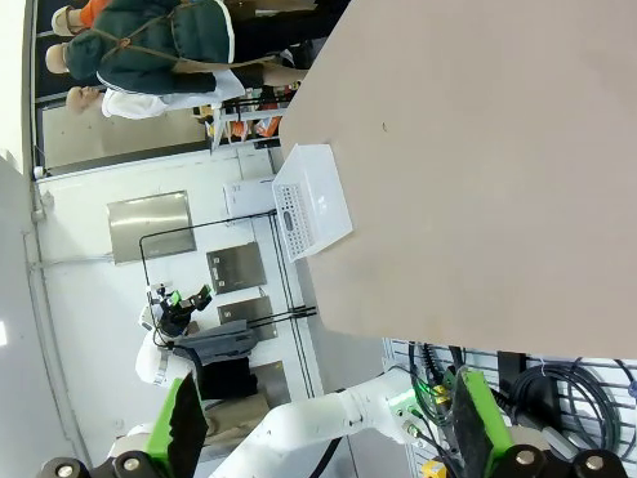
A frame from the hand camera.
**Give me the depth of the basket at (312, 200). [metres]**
About 1.099 metres

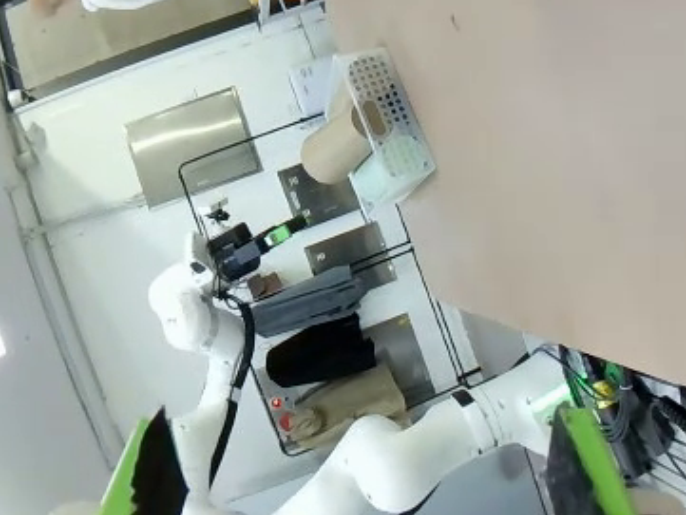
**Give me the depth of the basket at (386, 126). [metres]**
About 0.919 metres

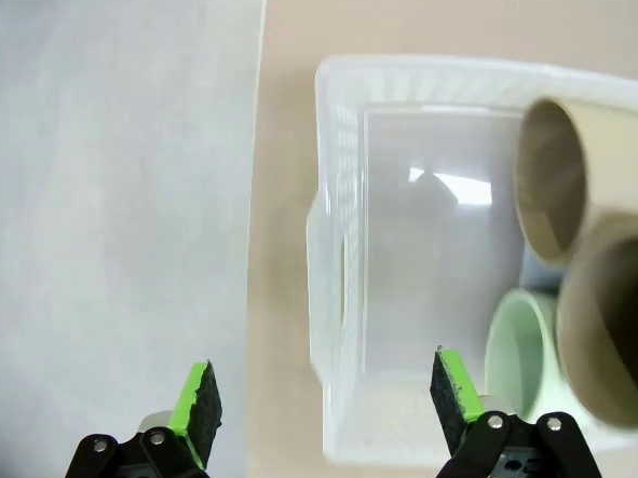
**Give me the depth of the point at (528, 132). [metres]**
About 0.190 metres

